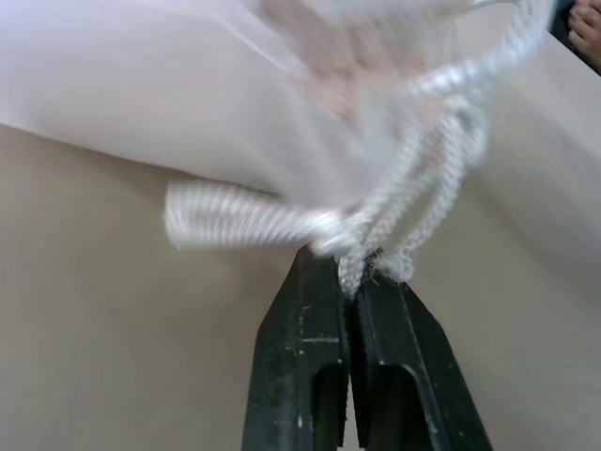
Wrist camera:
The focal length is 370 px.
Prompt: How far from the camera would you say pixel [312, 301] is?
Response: approximately 2.6 in

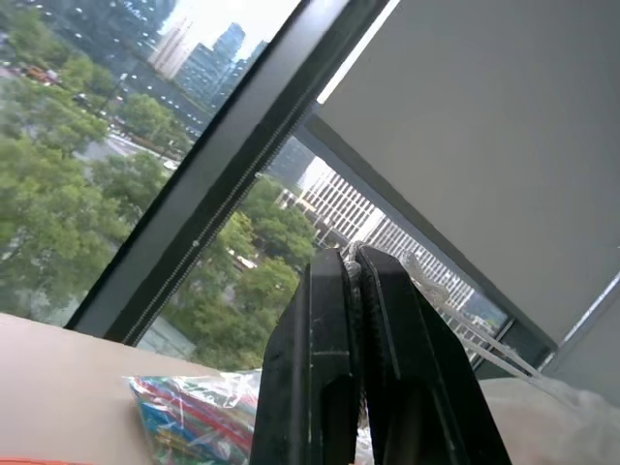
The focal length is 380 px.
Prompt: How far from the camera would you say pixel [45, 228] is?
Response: approximately 30.2 in

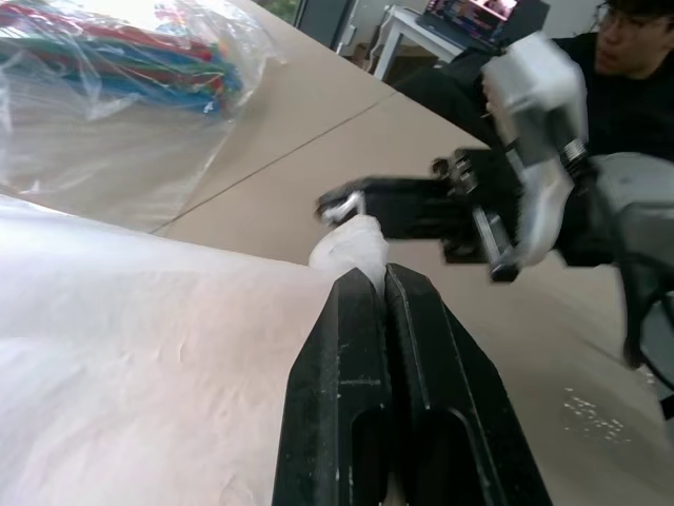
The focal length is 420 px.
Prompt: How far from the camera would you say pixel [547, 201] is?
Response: approximately 6.9 in

